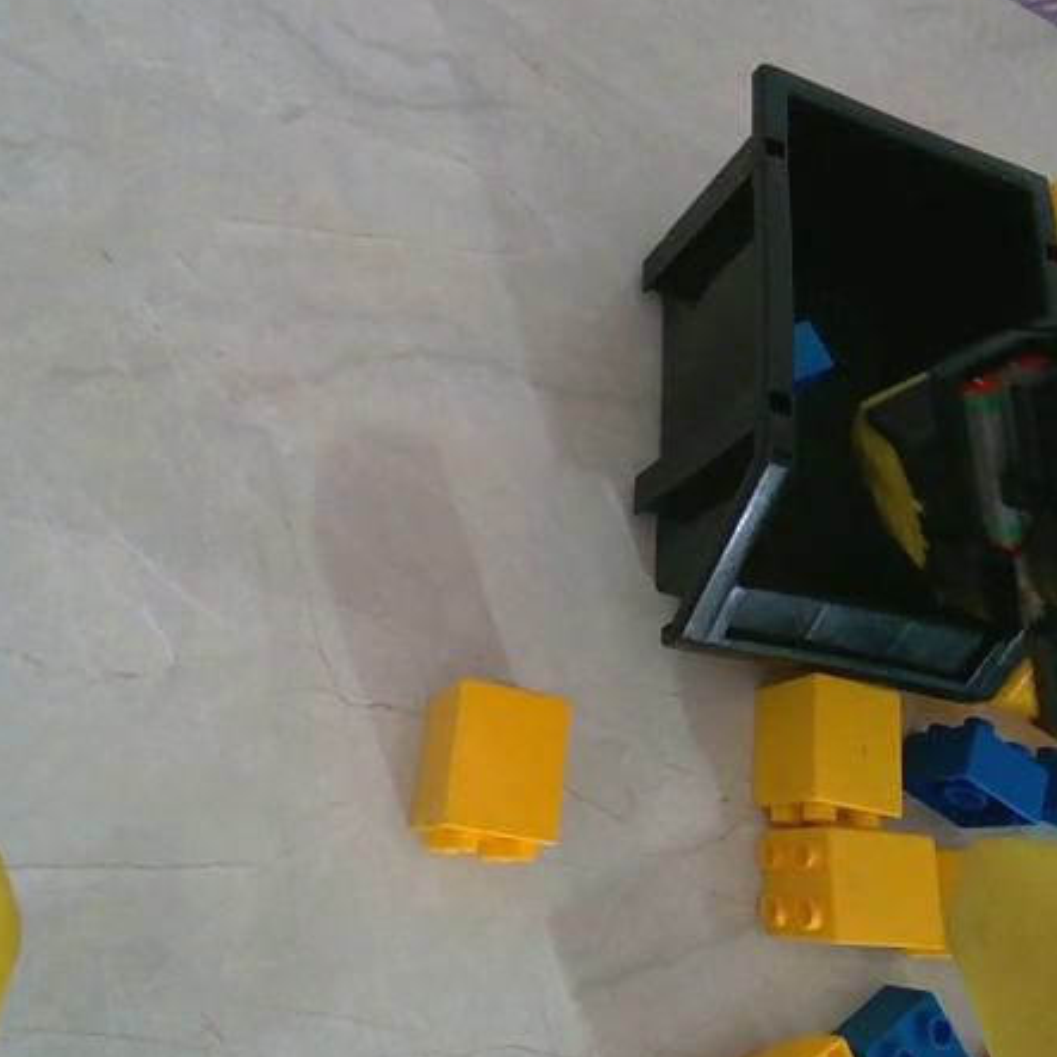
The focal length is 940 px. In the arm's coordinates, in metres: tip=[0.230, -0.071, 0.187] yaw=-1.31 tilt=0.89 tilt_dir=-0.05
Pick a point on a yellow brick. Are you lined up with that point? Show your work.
Yellow brick: pixel (490, 769)
Going straight down, the gripper lands at: (240, 902)
Gap right in the picture ≈ 0.056 m
Gap up in the picture ≈ 0.032 m
Picture right, in the arm's axes = (cos(yaw), sin(yaw)) = (cos(-1.31), sin(-1.31)) = (0.258, -0.966)
Picture up, in the arm's axes = (-sin(yaw), cos(yaw)) = (0.966, 0.258)
Move = gap right · picture right + gap up · picture up = 0.056 · (0.258, -0.966) + 0.032 · (0.966, 0.258) = (0.045, -0.046) m
Target = tip + move = (0.230, -0.071) + (0.045, -0.046) = (0.275, -0.117) m
Length of the move = √(0.045² + (-0.046)²) = 0.064 m
Lined up (within 0.02 m)? 0.064 ≥ 0.02, so no
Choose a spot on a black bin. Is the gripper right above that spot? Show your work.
Black bin: pixel (726, 368)
Going straight down, the gripper lands at: (240, 902)
Gap right in the picture ≈ 0.125 m
Gap up in the picture ≈ 0.152 m
Picture right, in the arm's axes = (cos(yaw), sin(yaw)) = (cos(-1.31), sin(-1.31)) = (0.258, -0.966)
Picture up, in the arm's axes = (-sin(yaw), cos(yaw)) = (0.966, 0.258)
Move = gap right · picture right + gap up · picture up = 0.125 · (0.258, -0.966) + 0.152 · (0.966, 0.258) = (0.179, -0.082) m
Target = tip + move = (0.230, -0.071) + (0.179, -0.082) = (0.409, -0.153) m
Length of the move = √(0.179² + (-0.082)²) = 0.197 m
Lined up (within 0.02 m)? 0.197 ≥ 0.02, so no
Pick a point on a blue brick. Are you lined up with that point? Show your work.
Blue brick: pixel (812, 351)
Going straight down, the gripper lands at: (240, 902)
Gap right in the picture ≈ 0.174 m
Gap up in the picture ≈ 0.178 m
Picture right, in the arm's axes = (cos(yaw), sin(yaw)) = (cos(-1.31), sin(-1.31)) = (0.258, -0.966)
Picture up, in the arm's axes = (-sin(yaw), cos(yaw)) = (0.966, 0.258)
Move = gap right · picture right + gap up · picture up = 0.174 · (0.258, -0.966) + 0.178 · (0.966, 0.258) = (0.217, -0.122) m
Target = tip + move = (0.230, -0.071) + (0.217, -0.122) = (0.447, -0.193) m
Length of the move = √(0.217² + (-0.122)²) = 0.249 m
Lined up (within 0.02 m)? 0.249 ≥ 0.02, so no
